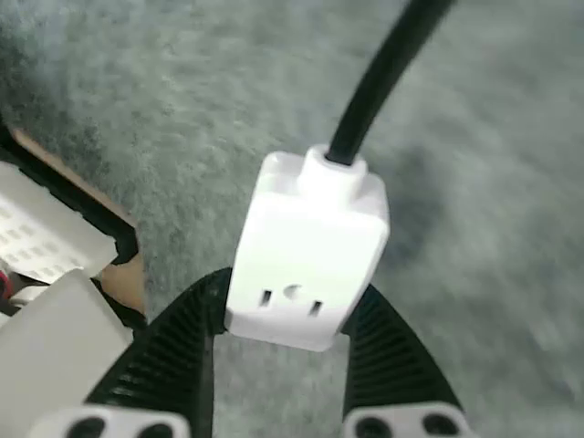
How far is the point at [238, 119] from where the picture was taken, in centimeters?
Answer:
12.7 cm
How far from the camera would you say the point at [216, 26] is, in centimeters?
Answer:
11.5 cm
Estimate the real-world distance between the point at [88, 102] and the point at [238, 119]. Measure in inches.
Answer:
2.2 in
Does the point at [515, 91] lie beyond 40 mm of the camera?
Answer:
Yes
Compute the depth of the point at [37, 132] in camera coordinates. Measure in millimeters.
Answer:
155 mm
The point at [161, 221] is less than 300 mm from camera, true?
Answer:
Yes
